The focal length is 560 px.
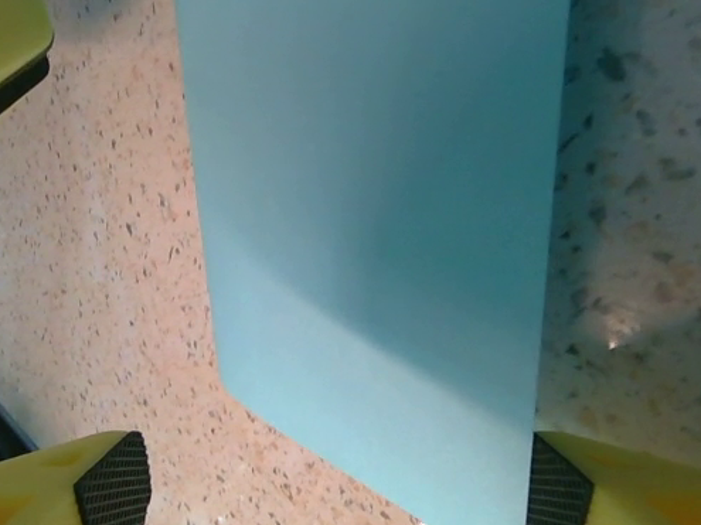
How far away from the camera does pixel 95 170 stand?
0.190 m

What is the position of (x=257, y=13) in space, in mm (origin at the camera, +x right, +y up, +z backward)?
(-20, 53, -115)

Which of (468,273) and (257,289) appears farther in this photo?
(257,289)

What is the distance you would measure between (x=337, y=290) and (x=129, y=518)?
0.195ft

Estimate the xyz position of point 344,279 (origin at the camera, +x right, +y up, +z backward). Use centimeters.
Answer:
(-0.1, -0.4, -12.0)

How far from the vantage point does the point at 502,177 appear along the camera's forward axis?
0.090m

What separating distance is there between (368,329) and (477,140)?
0.047 meters

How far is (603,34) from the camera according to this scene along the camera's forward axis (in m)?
0.079

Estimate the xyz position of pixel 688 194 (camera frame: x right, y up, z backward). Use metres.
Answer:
(0.047, 0.009, -0.078)

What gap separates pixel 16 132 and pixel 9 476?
0.669ft

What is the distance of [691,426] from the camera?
0.087 m

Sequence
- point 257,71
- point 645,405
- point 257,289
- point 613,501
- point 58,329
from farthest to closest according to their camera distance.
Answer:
1. point 58,329
2. point 257,289
3. point 257,71
4. point 645,405
5. point 613,501

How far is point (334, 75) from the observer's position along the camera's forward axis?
10.6 centimetres

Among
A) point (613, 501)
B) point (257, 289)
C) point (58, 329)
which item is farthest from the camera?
point (58, 329)

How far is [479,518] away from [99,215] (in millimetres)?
160

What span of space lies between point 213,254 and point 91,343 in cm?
12.3

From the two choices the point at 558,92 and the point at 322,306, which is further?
the point at 322,306

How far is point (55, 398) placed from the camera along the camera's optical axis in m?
0.296

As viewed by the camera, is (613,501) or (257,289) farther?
(257,289)

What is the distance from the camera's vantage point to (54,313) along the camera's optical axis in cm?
25.8

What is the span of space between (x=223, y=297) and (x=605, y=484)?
4.26 inches

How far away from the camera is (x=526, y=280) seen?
92 mm

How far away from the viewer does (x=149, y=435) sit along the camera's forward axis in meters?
0.224
